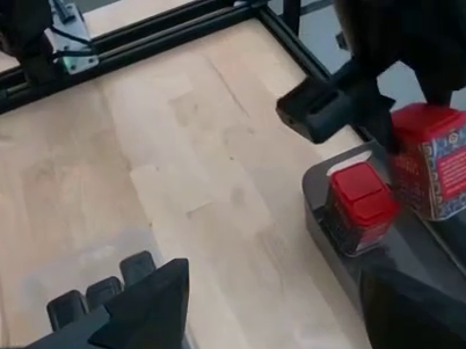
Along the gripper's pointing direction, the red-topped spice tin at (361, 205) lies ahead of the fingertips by twenty-four centimetres.
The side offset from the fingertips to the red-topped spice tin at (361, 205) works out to ten centimetres to the right.
